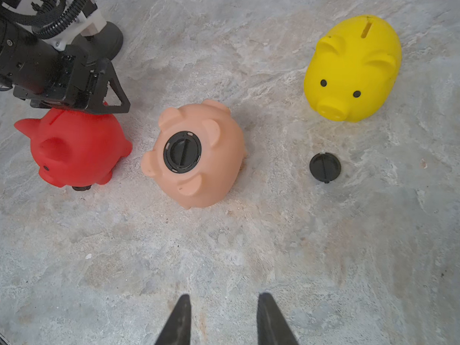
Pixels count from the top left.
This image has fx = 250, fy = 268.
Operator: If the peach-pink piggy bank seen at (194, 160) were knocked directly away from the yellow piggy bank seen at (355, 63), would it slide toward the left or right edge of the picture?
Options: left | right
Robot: left
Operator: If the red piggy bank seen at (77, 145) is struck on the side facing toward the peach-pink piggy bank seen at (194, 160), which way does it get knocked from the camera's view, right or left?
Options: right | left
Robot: left
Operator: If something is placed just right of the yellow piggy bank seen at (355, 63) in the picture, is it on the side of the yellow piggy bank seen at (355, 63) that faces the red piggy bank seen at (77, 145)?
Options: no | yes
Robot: no
